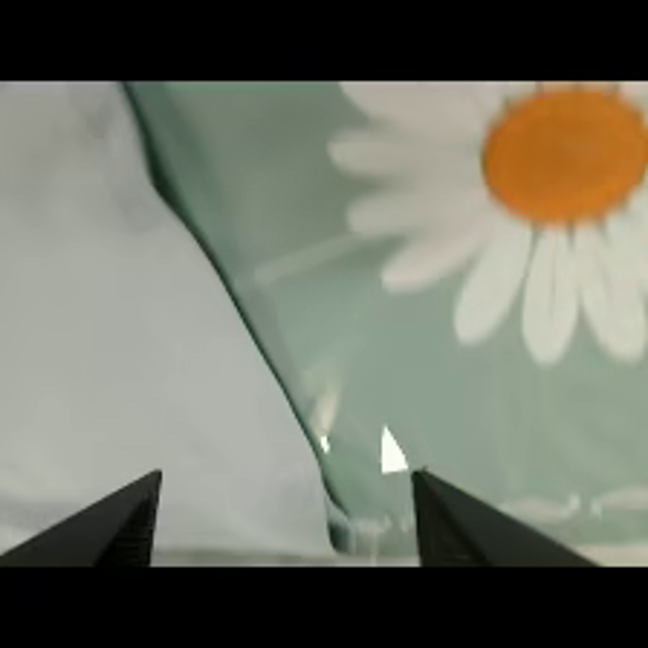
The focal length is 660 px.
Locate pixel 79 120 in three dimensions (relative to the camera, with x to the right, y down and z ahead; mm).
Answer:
(-76, -91, 251)

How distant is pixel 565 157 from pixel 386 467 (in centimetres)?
13.9

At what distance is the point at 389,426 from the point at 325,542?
0.08 metres

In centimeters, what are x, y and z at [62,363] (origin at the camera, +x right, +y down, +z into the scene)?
(-10.7, 0.1, 32.3)

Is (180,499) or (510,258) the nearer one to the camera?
(510,258)

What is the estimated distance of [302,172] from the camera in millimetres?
221

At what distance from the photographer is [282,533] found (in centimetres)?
32.5

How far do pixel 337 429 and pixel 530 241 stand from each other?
0.366ft

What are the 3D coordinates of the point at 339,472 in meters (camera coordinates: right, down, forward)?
(0.025, 0.049, 0.288)

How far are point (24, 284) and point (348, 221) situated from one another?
6.47 inches

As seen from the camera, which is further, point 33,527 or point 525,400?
point 33,527

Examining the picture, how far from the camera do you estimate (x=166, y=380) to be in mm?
298

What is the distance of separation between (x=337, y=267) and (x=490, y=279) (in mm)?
52

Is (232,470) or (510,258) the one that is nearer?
(510,258)

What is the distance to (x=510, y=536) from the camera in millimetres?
146

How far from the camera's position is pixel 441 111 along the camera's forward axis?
0.19 m

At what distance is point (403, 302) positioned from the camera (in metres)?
0.23

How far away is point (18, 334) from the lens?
0.33 metres

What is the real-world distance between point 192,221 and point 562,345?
138 millimetres

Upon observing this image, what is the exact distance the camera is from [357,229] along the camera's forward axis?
0.22 meters

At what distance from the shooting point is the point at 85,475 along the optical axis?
0.37 metres
